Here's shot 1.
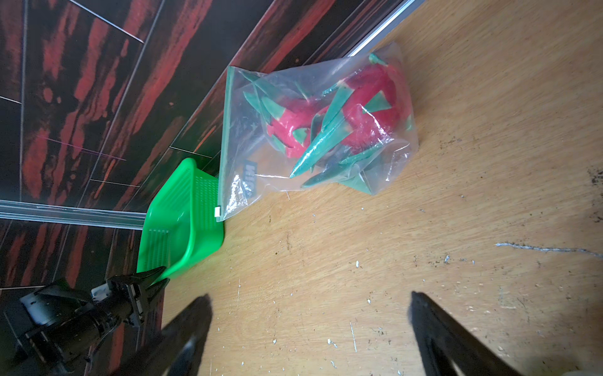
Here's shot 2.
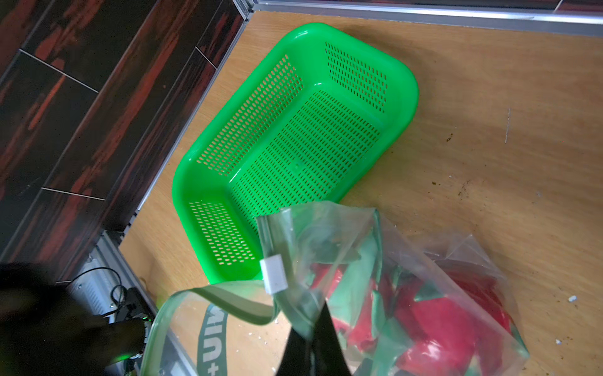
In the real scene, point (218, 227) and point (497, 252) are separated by 16 in, point to point.
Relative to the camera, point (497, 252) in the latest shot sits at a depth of 10 in.
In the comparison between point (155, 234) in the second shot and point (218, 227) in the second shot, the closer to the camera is point (218, 227) in the second shot.
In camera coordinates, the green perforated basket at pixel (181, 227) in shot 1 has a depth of 27 in.
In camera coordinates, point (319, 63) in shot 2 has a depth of 15 in.
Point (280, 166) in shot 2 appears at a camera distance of 16 in.
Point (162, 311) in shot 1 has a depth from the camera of 30 in.
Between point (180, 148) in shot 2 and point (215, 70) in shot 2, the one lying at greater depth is point (215, 70) in shot 2.
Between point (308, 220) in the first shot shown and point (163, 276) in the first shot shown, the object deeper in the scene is point (163, 276) in the first shot shown.
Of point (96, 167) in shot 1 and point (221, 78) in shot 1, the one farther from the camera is point (96, 167) in shot 1.
